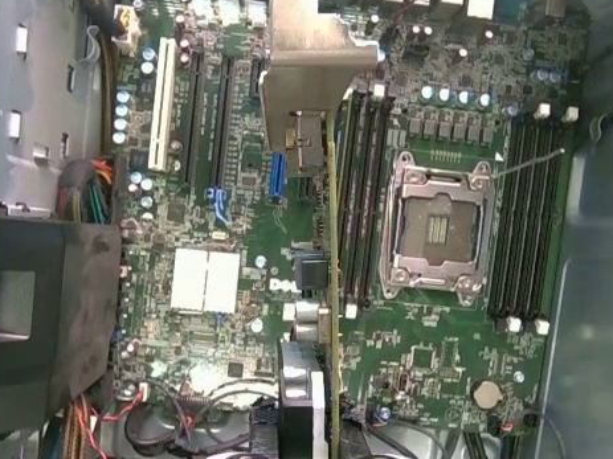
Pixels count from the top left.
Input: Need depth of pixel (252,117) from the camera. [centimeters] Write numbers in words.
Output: Thirty-six centimetres.
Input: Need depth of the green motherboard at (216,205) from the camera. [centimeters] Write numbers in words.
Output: Thirty-five centimetres.
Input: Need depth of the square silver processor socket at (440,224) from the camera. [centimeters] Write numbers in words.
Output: Thirty-seven centimetres.
